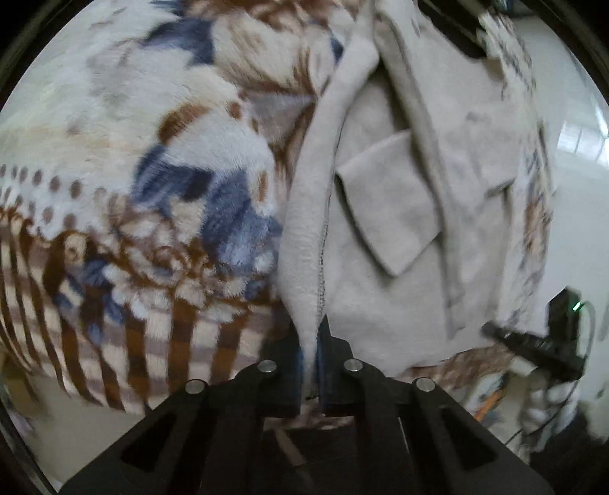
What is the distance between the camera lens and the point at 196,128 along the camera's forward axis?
103 millimetres

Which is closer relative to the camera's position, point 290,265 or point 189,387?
point 189,387

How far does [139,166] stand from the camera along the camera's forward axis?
9.5 cm

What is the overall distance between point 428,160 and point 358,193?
0.070m

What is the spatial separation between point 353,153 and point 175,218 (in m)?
0.111

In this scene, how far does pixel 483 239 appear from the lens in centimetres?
18.8

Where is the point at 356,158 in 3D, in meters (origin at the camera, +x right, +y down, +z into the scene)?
(0.030, -0.060, 0.130)

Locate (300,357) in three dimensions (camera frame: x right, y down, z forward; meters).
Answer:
(-0.003, 0.040, 0.088)

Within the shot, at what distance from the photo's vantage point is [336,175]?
0.129 m

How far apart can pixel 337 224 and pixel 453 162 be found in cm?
13.0

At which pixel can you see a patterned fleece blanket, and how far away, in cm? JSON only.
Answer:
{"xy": [160, 213], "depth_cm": 10.6}

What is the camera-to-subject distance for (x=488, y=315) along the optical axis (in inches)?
7.38

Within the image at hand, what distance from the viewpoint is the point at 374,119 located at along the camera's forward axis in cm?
13.6

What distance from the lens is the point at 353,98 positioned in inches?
4.88

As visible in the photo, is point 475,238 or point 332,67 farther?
point 475,238

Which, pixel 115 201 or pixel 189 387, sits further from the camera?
pixel 115 201

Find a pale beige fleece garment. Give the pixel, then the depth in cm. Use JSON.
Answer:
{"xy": [400, 213], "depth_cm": 14.7}

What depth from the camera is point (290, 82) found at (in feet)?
0.375

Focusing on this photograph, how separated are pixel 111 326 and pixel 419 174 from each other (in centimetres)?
23.7
